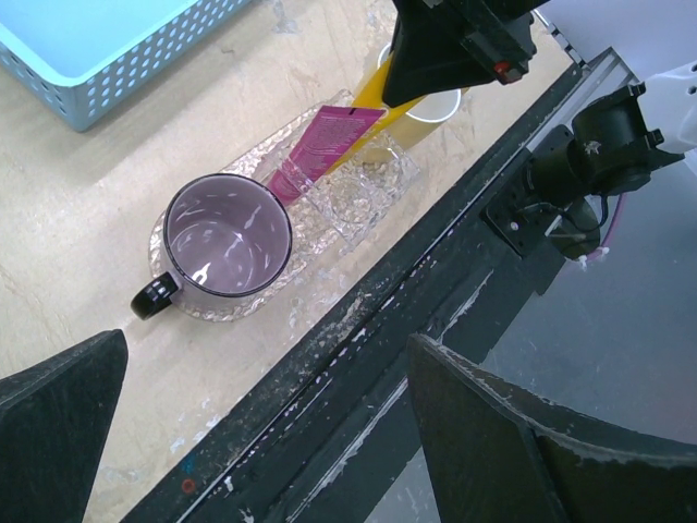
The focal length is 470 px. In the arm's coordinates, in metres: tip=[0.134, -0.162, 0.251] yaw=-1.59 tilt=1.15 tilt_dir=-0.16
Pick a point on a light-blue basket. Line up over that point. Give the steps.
Light-blue basket: at (87, 48)
Spot straight below the gripper: (181, 379)
Offset right in the picture ~ -0.103 m
Offset up in the picture ~ 0.283 m
Picture right, in the arm's axes = (cos(yaw), sin(yaw)) = (cos(-1.59), sin(-1.59)) = (-0.019, -1.000)
Picture up, in the arm's axes = (-sin(yaw), cos(yaw)) = (1.000, -0.019)
Move = offset right * picture right + offset up * picture up = -0.103 * (-0.019, -1.000) + 0.283 * (1.000, -0.019) = (0.285, 0.098) m
Goal = tip + move = (0.134, -0.162) + (0.285, 0.098) = (0.419, -0.064) m
Length of the move = sqrt(0.285**2 + 0.098**2) = 0.301 m
Lined up before moving (within 0.02 m)? 0.301 >= 0.02, so no
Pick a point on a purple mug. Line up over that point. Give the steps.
Purple mug: at (225, 220)
Spot straight below the gripper: (181, 379)
Offset right in the picture ~ 0.024 m
Offset up in the picture ~ 0.125 m
Picture right, in the arm's axes = (cos(yaw), sin(yaw)) = (cos(-1.59), sin(-1.59)) = (-0.019, -1.000)
Picture up, in the arm's axes = (-sin(yaw), cos(yaw)) = (1.000, -0.019)
Move = offset right * picture right + offset up * picture up = 0.024 * (-0.019, -1.000) + 0.125 * (1.000, -0.019) = (0.125, -0.026) m
Goal = tip + move = (0.134, -0.162) + (0.125, -0.026) = (0.259, -0.188) m
Length of the move = sqrt(0.125**2 + (-0.026)**2) = 0.128 m
Lined up before moving (within 0.02 m)? 0.128 >= 0.02, so no
